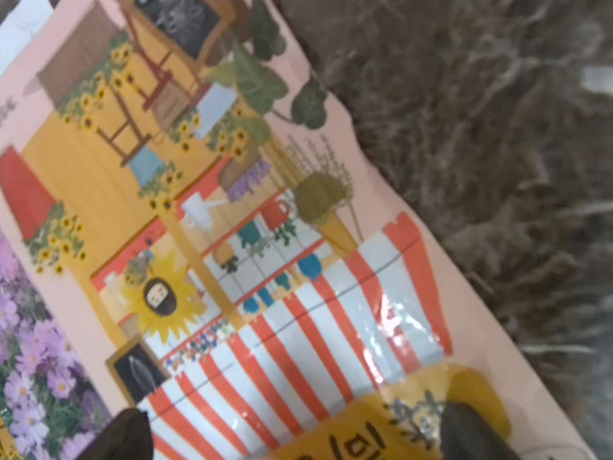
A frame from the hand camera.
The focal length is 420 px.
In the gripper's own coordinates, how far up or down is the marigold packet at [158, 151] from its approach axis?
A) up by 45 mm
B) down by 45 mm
A
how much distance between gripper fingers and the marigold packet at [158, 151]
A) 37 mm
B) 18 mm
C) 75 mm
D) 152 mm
C
